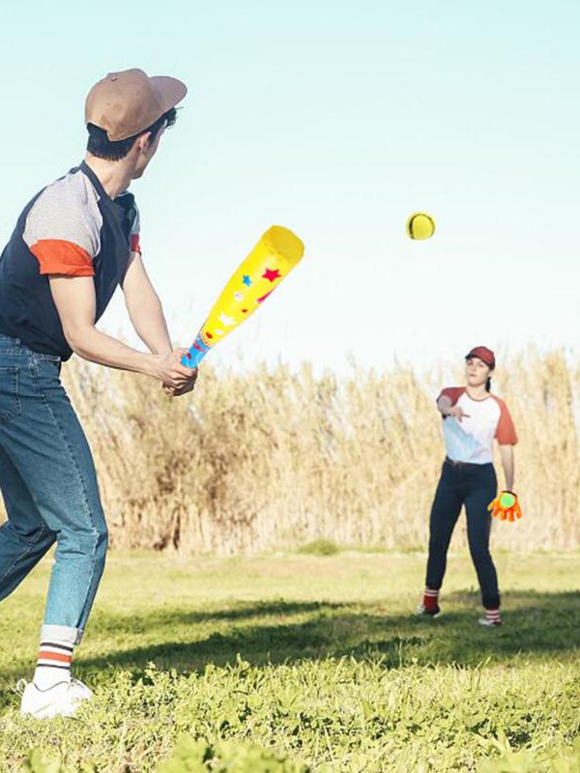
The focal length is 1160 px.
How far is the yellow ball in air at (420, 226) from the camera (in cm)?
825.8
